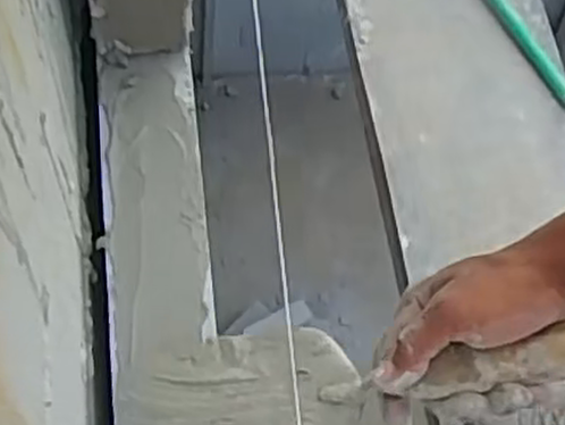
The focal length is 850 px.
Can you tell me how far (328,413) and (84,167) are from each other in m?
0.290

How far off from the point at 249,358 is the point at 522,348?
17.5 cm

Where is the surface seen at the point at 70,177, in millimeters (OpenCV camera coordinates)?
(-149, -24, 590)

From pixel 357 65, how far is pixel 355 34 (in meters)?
0.058

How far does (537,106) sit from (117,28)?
2.520 feet

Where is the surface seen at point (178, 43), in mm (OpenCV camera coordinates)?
(-84, -135, 686)

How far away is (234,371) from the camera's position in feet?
1.829

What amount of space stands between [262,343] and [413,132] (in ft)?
2.240

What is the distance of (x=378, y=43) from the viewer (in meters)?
1.272

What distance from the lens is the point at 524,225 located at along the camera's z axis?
45.56 inches

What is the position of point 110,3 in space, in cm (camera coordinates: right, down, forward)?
(-12.7, -15.3, 62.5)

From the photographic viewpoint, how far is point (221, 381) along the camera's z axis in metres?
0.555

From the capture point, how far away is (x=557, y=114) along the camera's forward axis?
1.237m

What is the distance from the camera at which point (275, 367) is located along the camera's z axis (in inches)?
22.05

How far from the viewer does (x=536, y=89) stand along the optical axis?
1.273 metres

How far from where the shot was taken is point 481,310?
47.7 centimetres

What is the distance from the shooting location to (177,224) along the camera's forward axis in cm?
63.2
